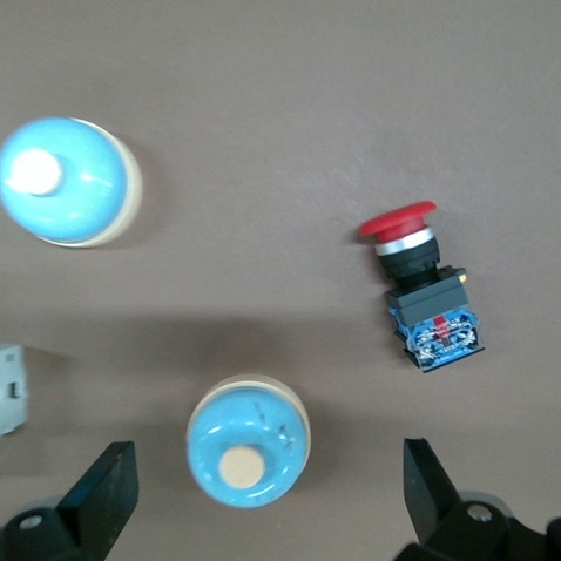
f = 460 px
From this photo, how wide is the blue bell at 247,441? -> 60 millimetres.
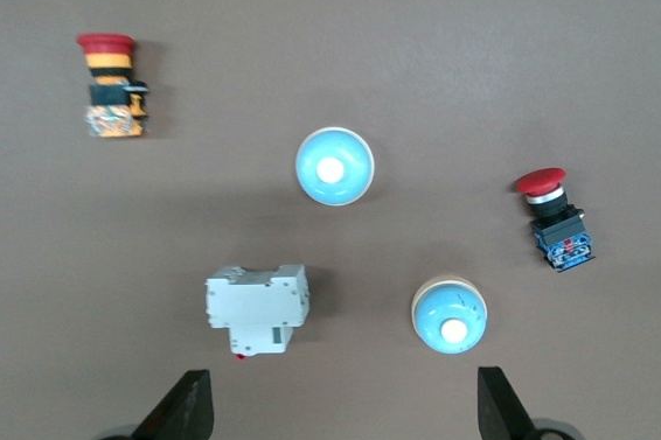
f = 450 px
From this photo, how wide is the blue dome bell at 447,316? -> 62 millimetres.
